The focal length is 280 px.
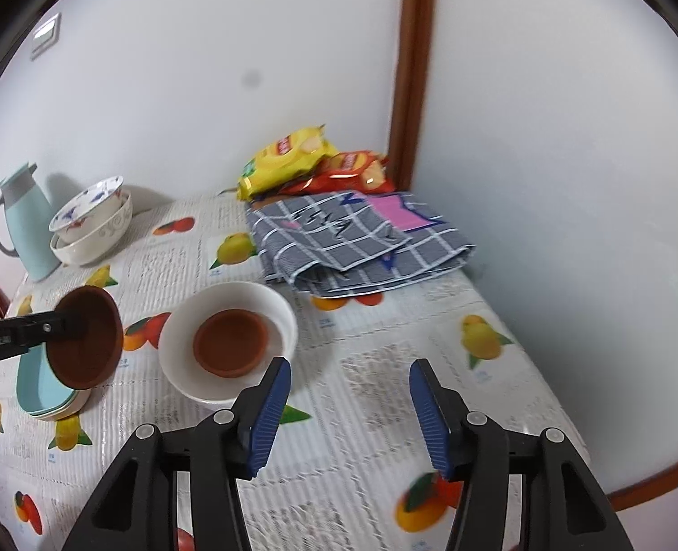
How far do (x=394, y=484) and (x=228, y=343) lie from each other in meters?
0.183

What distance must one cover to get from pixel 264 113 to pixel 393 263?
413 mm

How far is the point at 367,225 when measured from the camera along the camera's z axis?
14.90 inches

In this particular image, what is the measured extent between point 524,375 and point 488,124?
39.1 cm

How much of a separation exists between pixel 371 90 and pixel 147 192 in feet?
1.756

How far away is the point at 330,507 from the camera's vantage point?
0.518ft

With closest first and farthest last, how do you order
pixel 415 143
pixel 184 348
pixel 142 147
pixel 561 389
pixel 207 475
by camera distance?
pixel 207 475 → pixel 184 348 → pixel 561 389 → pixel 142 147 → pixel 415 143

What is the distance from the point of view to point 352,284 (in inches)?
12.06

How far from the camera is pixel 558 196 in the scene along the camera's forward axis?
0.921 ft

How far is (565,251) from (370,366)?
30.8 cm

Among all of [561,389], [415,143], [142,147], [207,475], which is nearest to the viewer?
[207,475]

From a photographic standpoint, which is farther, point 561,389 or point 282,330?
point 561,389

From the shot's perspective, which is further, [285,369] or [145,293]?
[145,293]

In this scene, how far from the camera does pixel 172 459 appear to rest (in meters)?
0.053

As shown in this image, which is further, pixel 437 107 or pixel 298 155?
pixel 437 107

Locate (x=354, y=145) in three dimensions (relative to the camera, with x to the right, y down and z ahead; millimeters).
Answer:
(33, -306, 600)

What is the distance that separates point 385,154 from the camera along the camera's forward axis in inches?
25.22

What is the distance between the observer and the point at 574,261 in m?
0.275

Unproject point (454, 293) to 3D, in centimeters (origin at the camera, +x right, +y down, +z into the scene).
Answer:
(14.6, 2.1, 33.0)

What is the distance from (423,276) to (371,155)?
256 millimetres

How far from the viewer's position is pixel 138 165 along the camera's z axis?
0.436 meters

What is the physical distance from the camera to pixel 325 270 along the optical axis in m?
0.314

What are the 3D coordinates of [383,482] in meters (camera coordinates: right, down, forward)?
(0.034, 0.163, 0.173)
